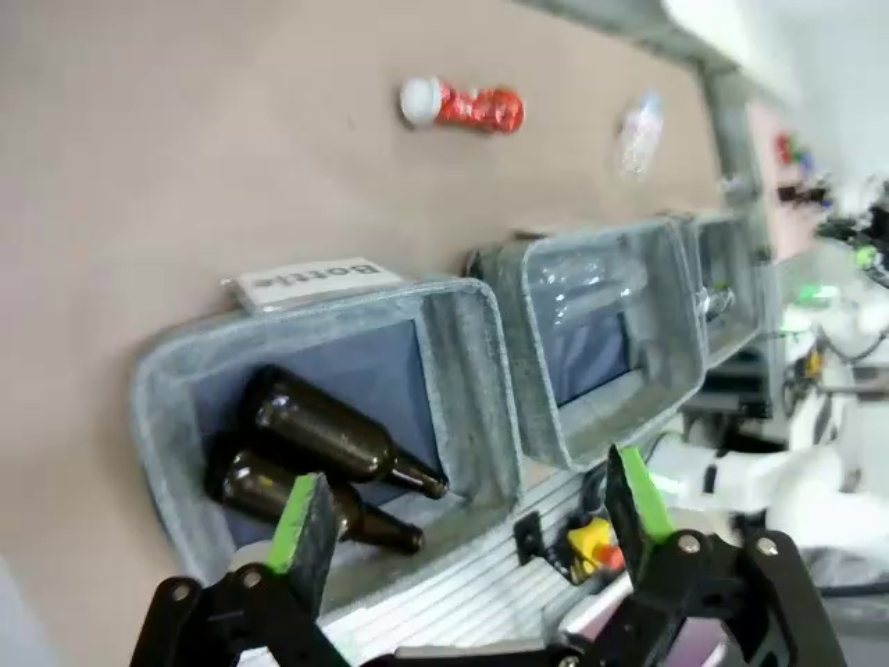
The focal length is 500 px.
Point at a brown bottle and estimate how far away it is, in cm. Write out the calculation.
Location: (328, 434)
Opposite edges: (328, 472), (360, 413)
Span in the image = sqrt((360 - 328)^2 + (472 - 413)^2) = 67 px
True span: about 5.1 cm
Distance = focal length * true span / span in the image = 500 * 5.1 / 67 = 38.1 cm
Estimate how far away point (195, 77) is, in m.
0.329
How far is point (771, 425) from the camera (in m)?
1.701
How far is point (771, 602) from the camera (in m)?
0.073
